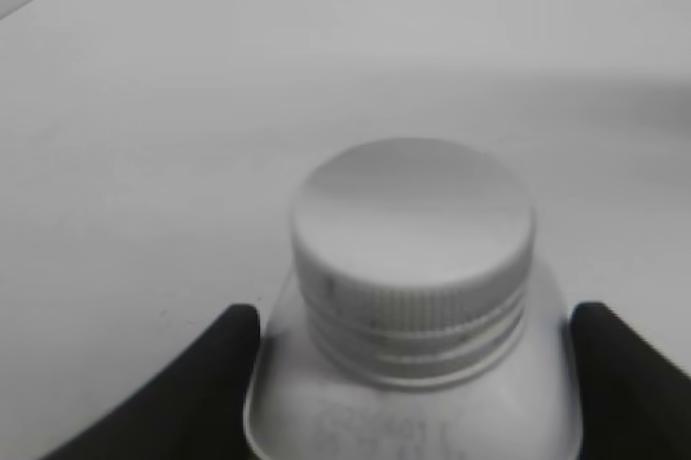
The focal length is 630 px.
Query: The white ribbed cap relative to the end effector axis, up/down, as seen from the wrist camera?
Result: 34 millimetres up
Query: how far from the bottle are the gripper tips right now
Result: 29 millimetres
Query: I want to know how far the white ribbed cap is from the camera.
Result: 93 millimetres
